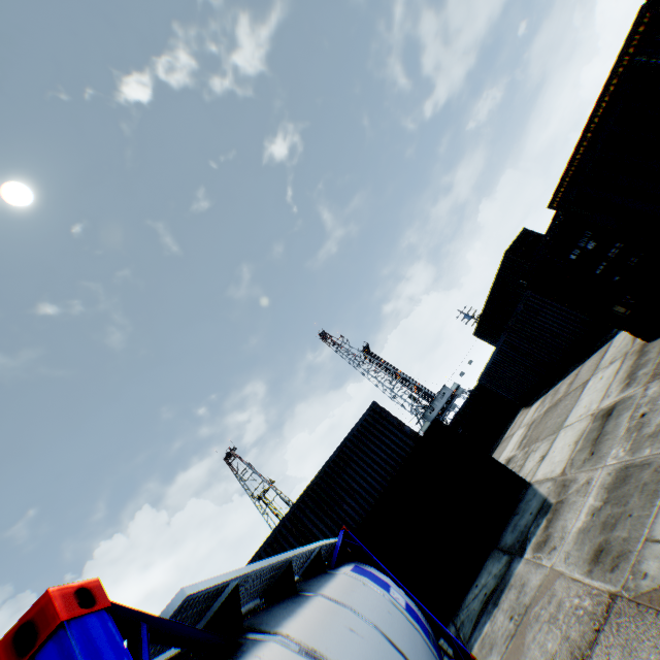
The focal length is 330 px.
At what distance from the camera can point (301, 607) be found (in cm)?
320

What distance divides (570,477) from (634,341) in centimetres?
431

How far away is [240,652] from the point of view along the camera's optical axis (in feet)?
7.13

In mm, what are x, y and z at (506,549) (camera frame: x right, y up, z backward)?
(4126, -5113, -7699)

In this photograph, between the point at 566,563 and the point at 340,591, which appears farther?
the point at 566,563

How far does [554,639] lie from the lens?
13.6ft

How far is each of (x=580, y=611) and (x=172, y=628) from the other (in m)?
4.92

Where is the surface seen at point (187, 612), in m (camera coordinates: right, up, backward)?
(-0.97, -1.91, -2.24)

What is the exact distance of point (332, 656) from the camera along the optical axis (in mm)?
2471

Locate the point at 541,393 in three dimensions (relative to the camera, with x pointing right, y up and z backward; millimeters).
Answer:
(10977, -3285, -17094)

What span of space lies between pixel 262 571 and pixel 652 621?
3.68 m

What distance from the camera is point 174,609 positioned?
195cm

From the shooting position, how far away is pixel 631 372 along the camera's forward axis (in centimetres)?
738

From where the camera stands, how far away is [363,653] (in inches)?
110

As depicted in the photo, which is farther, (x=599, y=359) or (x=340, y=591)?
(x=599, y=359)

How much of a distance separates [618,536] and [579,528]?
117 centimetres

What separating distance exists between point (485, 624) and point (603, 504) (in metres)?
3.39

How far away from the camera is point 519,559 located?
6.69 metres

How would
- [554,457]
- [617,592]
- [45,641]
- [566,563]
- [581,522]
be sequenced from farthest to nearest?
[554,457]
[581,522]
[566,563]
[617,592]
[45,641]

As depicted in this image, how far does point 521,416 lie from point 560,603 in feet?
53.6

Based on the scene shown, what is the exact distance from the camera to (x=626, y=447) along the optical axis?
5.51 metres

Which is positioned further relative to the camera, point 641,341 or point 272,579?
point 641,341

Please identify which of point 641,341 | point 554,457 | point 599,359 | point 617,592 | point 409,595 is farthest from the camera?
point 599,359
